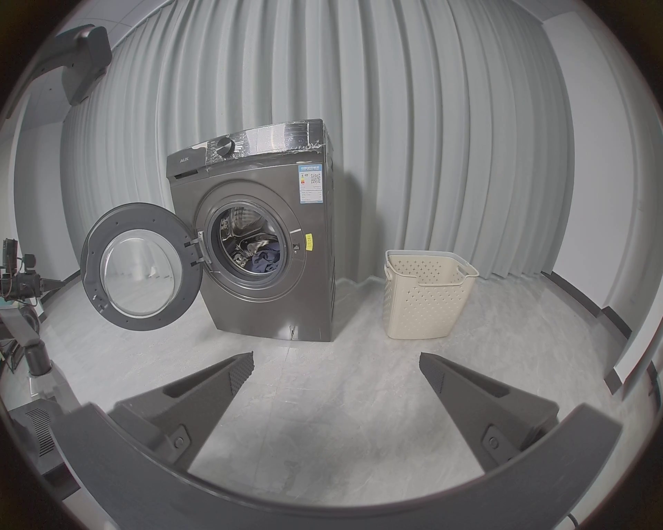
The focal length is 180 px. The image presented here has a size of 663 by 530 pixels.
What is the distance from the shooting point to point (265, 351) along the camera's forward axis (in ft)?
2.41

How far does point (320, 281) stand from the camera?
2.053 ft

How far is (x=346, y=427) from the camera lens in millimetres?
448

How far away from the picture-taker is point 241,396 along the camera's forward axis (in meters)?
0.53

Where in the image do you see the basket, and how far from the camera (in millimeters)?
(425, 294), 649 millimeters

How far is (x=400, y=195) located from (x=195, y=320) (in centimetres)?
143.3

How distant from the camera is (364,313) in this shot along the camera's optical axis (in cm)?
96.5

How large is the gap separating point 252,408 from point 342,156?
1260mm

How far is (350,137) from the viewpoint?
2.861ft

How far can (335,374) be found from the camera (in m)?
0.64

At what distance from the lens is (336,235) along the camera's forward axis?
1127 millimetres

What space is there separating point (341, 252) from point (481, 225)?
3.320 feet

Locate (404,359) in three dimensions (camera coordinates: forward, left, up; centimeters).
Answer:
(67.6, -31.0, -40.1)

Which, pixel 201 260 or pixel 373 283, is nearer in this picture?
pixel 201 260

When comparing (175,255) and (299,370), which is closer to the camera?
(175,255)

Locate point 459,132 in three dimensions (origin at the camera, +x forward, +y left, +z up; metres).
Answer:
(0.770, -0.760, 0.783)

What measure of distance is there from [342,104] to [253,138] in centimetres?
71.2

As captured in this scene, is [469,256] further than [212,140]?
Yes
